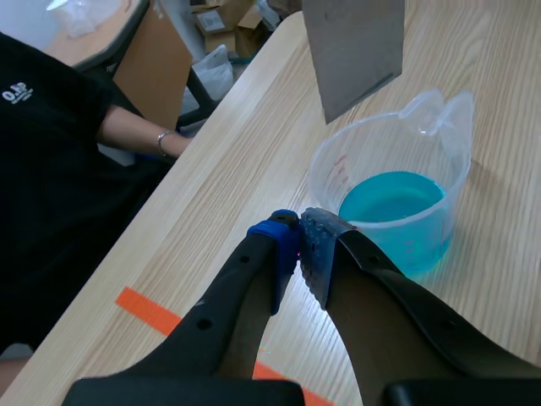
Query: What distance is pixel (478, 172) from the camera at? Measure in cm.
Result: About 26.6 cm from the camera.
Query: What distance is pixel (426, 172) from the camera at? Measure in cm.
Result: About 23.7 cm from the camera.
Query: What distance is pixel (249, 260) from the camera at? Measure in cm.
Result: About 9.3 cm from the camera.
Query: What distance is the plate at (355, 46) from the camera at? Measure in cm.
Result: About 13.2 cm from the camera.
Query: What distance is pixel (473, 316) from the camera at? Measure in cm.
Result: About 20.9 cm from the camera.
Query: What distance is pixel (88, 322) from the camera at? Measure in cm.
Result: About 34.0 cm from the camera.
